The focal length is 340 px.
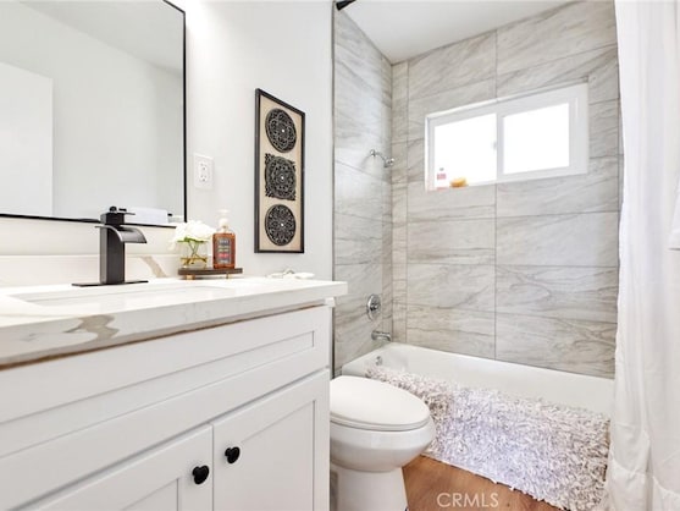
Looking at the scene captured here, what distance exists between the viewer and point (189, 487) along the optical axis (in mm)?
583

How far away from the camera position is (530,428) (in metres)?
1.45

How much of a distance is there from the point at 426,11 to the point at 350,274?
5.45 feet

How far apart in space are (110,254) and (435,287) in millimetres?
2064

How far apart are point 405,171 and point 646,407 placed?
74.4 inches

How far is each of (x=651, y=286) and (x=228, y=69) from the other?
5.79ft

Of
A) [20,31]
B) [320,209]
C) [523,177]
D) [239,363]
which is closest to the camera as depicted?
[239,363]

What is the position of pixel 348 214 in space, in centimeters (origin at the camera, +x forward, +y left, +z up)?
(211, -5, 25)

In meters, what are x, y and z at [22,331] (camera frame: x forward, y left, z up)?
(0.38, 0.37, -0.09)

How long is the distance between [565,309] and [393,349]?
109 centimetres

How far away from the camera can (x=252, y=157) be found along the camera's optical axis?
4.78ft

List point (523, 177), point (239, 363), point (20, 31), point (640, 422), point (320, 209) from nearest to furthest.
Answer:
point (239, 363) → point (20, 31) → point (640, 422) → point (320, 209) → point (523, 177)

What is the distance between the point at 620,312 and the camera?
4.28 ft

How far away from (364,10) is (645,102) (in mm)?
1570

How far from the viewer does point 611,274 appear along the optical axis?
6.44 ft

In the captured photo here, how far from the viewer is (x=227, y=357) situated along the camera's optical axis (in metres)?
0.65

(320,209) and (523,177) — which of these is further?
(523,177)

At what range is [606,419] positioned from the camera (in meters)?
1.40

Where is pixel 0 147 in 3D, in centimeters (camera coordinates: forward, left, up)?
(82, 84, 27)

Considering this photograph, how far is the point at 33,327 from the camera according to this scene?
39 cm

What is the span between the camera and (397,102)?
2.63m

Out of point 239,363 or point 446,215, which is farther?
point 446,215
